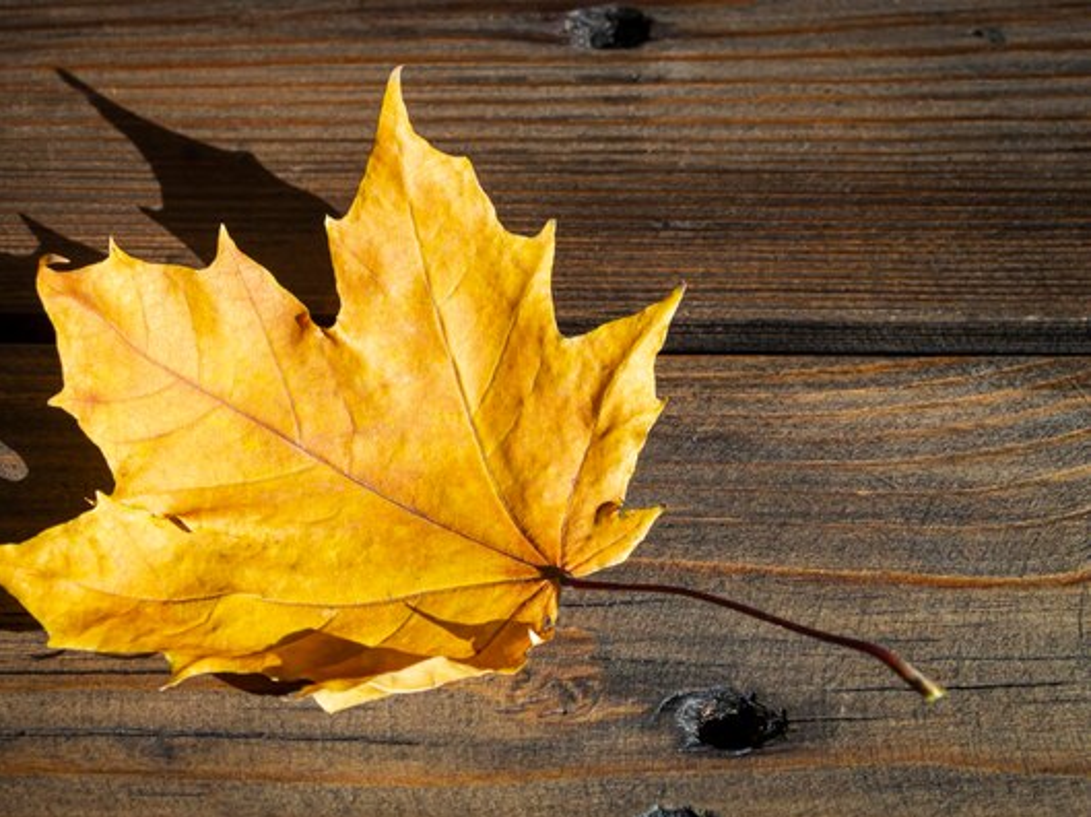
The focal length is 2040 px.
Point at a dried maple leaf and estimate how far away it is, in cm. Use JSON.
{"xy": [343, 446], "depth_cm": 33.3}
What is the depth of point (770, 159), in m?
0.38
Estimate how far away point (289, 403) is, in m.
0.33
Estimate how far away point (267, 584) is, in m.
0.33
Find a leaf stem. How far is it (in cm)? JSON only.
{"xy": [774, 619], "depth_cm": 33.0}
